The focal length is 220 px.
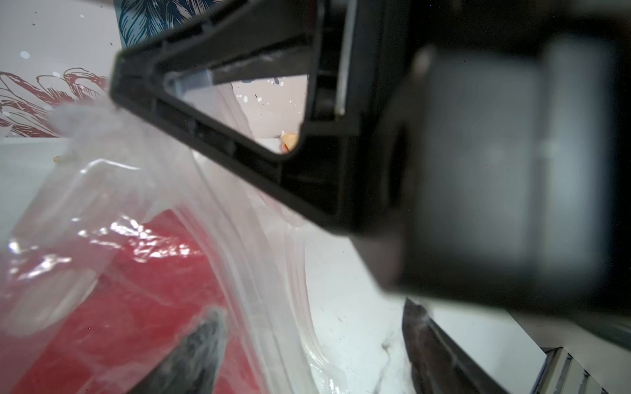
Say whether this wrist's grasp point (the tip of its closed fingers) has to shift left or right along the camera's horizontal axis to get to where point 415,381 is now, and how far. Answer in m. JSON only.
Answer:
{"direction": "right", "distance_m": 0.040}

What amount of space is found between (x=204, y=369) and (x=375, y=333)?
34.3 cm

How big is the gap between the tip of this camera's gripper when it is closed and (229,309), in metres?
0.263

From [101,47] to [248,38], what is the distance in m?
0.544

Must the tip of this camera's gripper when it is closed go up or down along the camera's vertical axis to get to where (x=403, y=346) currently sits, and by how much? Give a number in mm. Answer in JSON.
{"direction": "down", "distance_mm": 181}

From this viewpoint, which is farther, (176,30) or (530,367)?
(530,367)

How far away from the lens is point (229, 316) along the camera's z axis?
305mm

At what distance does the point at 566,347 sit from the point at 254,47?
29.51 inches

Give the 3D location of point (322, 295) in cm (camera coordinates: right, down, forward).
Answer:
(1.5, 16.1, 37.1)

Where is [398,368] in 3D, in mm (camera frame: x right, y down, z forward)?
(125, 246, 330)

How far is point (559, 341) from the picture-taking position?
46.3 cm

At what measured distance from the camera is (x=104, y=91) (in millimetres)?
439

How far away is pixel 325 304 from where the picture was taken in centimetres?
36.1

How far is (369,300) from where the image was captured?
0.391m

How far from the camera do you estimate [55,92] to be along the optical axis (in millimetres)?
406

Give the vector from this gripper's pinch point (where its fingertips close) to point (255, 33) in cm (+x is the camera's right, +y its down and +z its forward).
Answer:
(-1.6, -9.1, -3.6)

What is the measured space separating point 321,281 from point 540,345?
20.28 inches

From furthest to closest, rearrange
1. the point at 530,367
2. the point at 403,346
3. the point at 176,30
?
the point at 530,367, the point at 403,346, the point at 176,30

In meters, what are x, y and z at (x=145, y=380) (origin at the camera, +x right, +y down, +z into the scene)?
(-0.046, 0.048, 0.061)

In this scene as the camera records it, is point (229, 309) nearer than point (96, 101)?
Yes

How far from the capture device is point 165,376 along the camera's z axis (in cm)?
6.2

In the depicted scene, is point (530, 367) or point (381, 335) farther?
point (530, 367)

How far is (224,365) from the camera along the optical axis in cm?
26.7

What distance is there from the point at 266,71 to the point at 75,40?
1.782 feet

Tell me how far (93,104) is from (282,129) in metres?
0.429

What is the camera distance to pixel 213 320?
8.4 centimetres

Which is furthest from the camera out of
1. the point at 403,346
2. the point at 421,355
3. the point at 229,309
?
the point at 403,346
